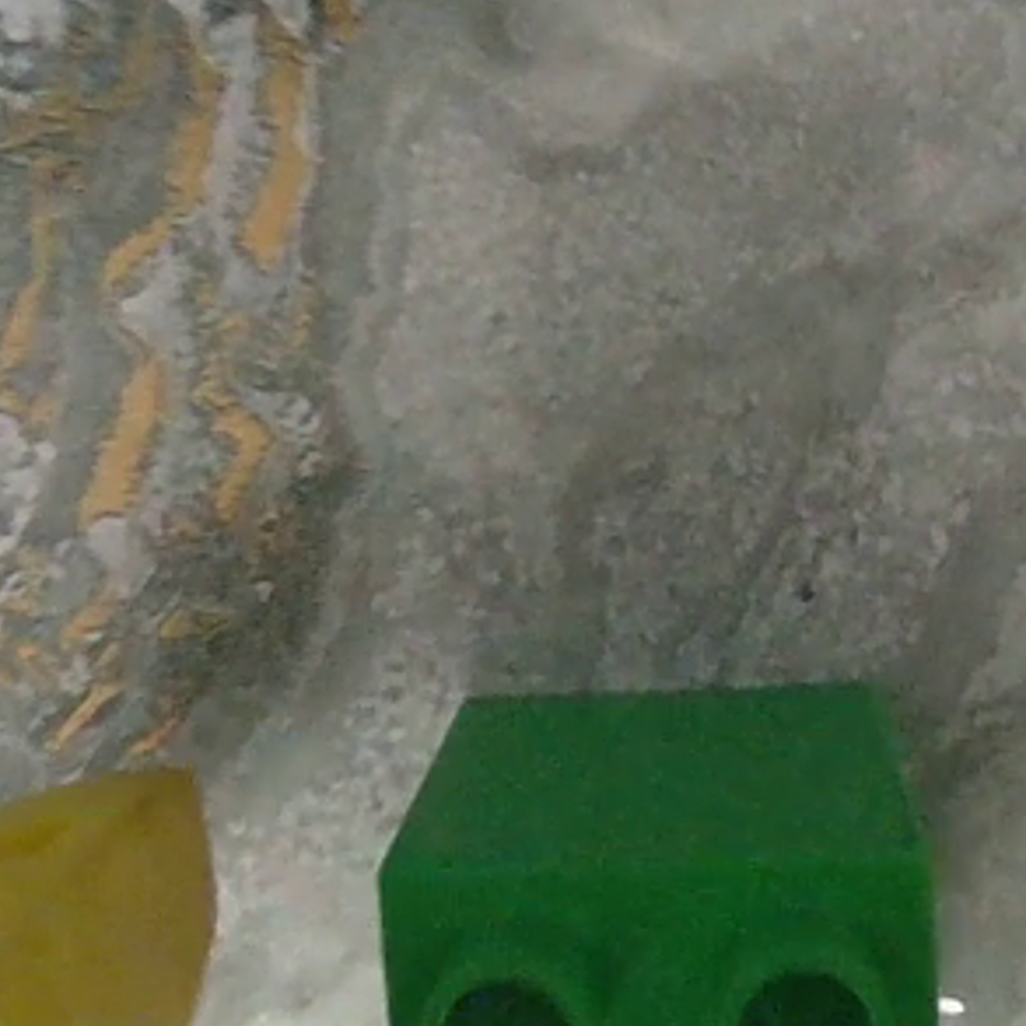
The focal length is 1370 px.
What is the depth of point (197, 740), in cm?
10.7
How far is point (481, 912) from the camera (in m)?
0.076
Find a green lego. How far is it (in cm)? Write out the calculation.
Position in the image: (663, 891)
Edge pixels: (383, 929), (933, 914)
Size in pixels = sqrt((933 - 383)^2 + (929 - 914)^2) = 550 px
Physical size ≈ 3.1 cm
Depth = focal length * physical size / size in pixels = 1370 * 3.1 / 550 = 7.7 cm
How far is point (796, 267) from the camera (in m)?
0.102
